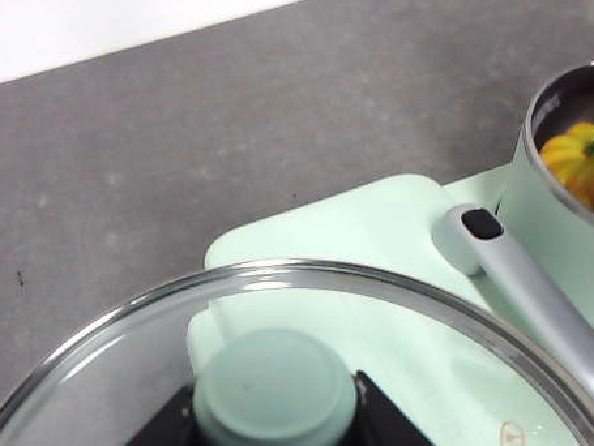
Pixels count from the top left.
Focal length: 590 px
Taking depth into account, the lid located at 293,424 and the spot at pixel 560,101 are 333 mm apart.
The distance from the camera to the spot at pixel 120,231 is 493 mm.
The photo places the lid located at 293,424 at a depth of 98 mm.
In the real scene, the spot at pixel 120,231 and the spot at pixel 571,346 are separated by 354 mm, point to point.
